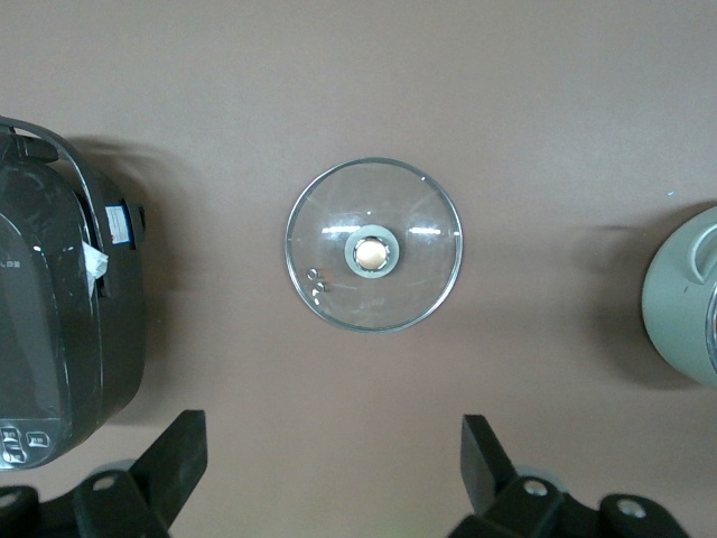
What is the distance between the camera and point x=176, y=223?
~603 mm.

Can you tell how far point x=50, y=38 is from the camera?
~568 mm.

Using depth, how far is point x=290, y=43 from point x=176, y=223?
~286 mm.

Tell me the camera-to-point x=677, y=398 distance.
~620 mm.

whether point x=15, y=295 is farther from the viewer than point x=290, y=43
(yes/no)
No.

